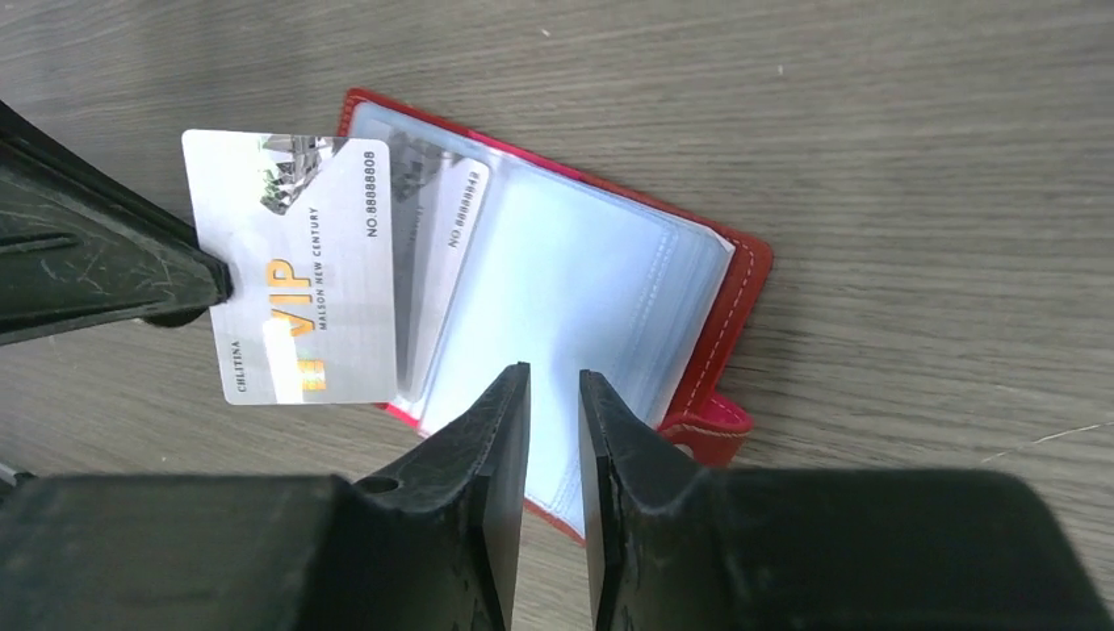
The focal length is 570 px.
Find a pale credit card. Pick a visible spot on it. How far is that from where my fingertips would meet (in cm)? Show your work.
Where the fingertips would meet: at (548, 382), depth ~ 14.9 cm
Pale credit card: at (288, 191), depth ~ 16.2 cm
Forward = object depth - fingertip depth = 16.2 - 14.9 = 1.3 cm
Right of the fingertips ~ -7.5 cm
Down from the fingertips ~ -5.3 cm
Distance = sqrt(forward**2 + right**2 + down**2) = sqrt(1.3**2 + (-7.5)**2 + (-5.3)**2) = 9.3 cm
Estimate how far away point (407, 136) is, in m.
0.19
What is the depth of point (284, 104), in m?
0.23
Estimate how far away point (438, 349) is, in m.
0.19
